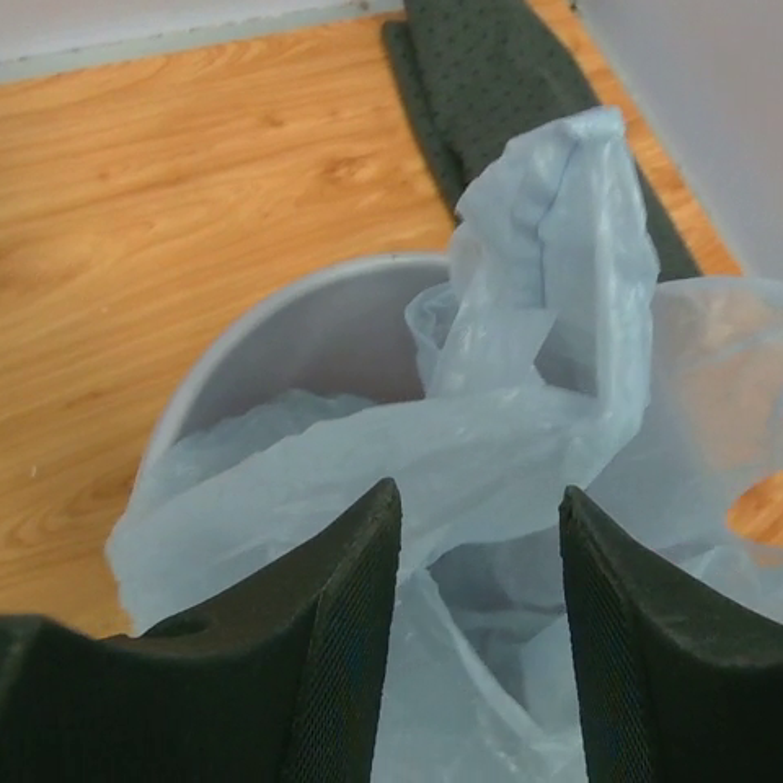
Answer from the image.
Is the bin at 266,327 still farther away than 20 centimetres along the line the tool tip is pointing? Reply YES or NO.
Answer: NO
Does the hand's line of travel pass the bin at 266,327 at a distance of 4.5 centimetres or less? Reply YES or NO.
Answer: NO
